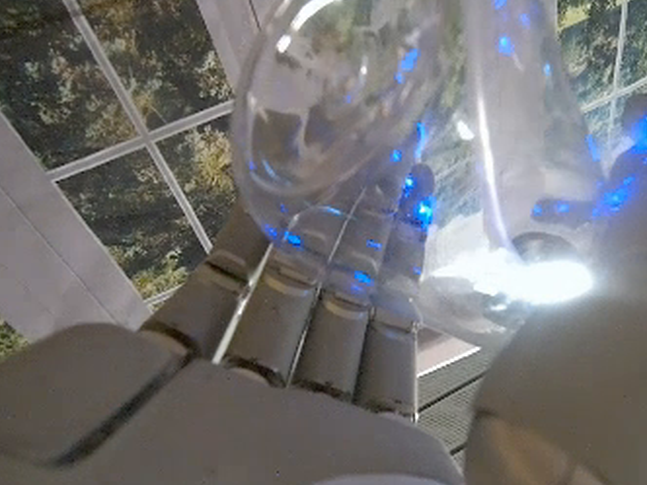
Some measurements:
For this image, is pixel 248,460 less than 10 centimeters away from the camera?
Yep
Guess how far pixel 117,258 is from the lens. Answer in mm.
The depth is 631 millimeters.
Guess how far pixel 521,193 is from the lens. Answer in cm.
Around 10.9 centimeters.
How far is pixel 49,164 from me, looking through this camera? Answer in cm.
55.8 centimeters, roughly.
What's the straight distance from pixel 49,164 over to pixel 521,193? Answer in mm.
Approximately 580 millimeters.
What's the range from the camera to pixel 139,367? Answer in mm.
Around 71 millimeters.
